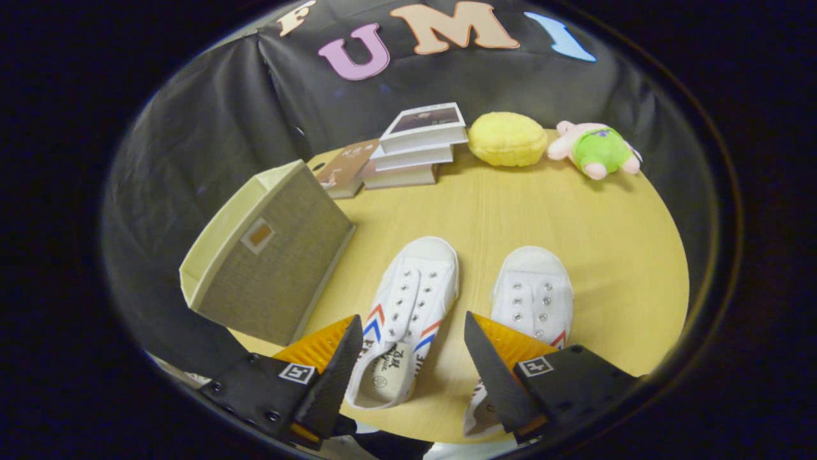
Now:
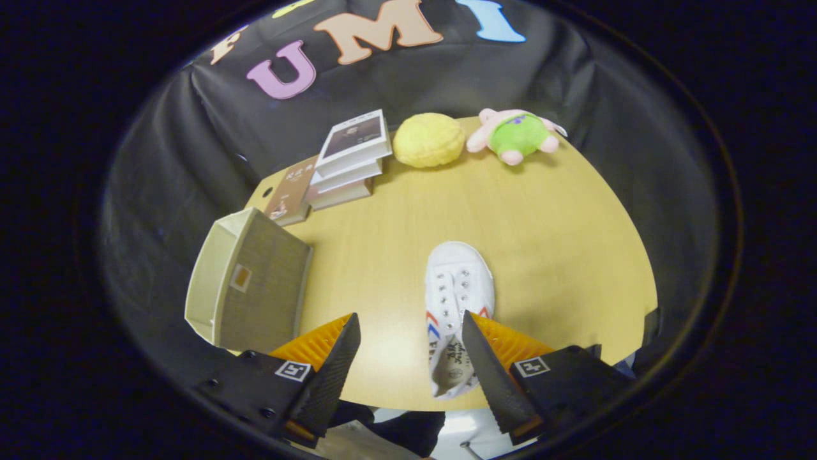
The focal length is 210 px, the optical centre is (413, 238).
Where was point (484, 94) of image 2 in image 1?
[560, 107]
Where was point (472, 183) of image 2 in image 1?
[549, 189]
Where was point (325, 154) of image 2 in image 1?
[393, 131]
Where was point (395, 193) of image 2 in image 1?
[463, 186]
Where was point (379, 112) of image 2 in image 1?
[454, 104]
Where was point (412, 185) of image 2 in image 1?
[483, 182]
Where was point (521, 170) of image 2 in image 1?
[600, 187]
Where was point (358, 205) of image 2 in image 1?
[418, 192]
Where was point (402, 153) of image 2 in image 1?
[478, 144]
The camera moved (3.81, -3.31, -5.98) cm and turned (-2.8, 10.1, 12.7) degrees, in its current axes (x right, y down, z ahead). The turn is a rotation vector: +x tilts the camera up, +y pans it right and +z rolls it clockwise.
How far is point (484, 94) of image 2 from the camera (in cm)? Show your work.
In image 1: (560, 107)
Lens distortion: too large to triangulate
Depth by eye ≈ 52.8 cm
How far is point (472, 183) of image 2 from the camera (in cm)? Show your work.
In image 1: (549, 189)
Lens distortion: too large to triangulate
Depth by eye ≈ 40.1 cm
